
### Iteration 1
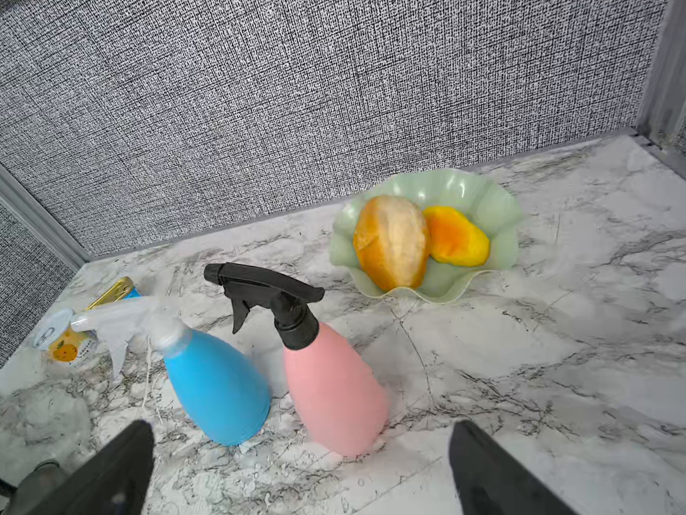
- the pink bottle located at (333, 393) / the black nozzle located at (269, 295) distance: 98 mm
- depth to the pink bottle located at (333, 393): 267 mm

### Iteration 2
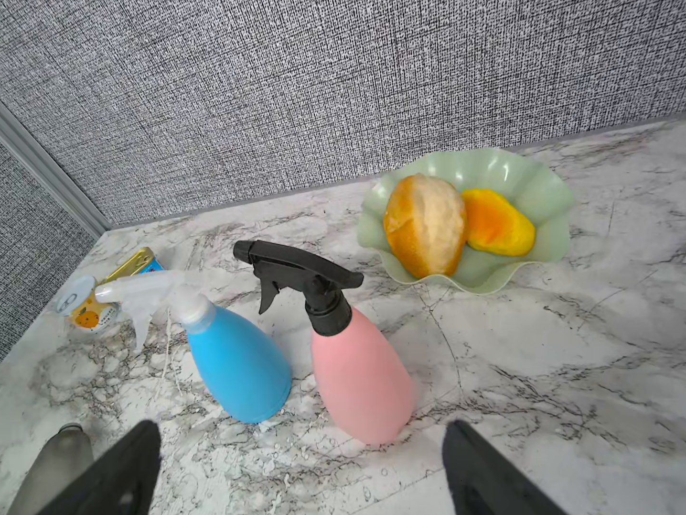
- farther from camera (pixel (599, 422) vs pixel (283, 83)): pixel (283, 83)

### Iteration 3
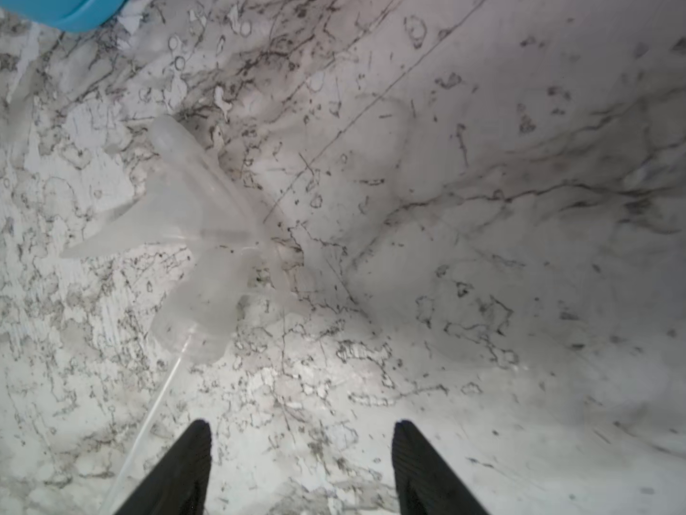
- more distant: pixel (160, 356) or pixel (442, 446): pixel (160, 356)
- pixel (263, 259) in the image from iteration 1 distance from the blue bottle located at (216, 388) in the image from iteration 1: 288 mm
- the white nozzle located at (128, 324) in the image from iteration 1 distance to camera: 256 mm
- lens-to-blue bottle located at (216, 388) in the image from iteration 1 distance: 299 mm
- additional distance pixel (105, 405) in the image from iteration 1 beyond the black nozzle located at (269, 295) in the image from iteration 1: 196 mm
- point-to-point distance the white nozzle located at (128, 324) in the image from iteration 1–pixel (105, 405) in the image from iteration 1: 282 mm
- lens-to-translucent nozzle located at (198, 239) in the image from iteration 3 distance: 140 mm
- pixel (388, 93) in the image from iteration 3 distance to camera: 114 mm
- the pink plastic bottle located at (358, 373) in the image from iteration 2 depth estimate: 254 mm
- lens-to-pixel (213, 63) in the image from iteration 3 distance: 125 mm
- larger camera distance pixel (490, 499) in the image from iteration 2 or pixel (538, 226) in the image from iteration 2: pixel (538, 226) in the image from iteration 2
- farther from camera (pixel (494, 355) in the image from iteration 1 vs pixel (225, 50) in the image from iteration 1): pixel (225, 50) in the image from iteration 1
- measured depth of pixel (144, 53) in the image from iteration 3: 131 mm
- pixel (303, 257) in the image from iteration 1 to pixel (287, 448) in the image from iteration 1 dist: 280 mm
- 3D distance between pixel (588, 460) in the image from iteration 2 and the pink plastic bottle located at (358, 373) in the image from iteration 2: 188 mm
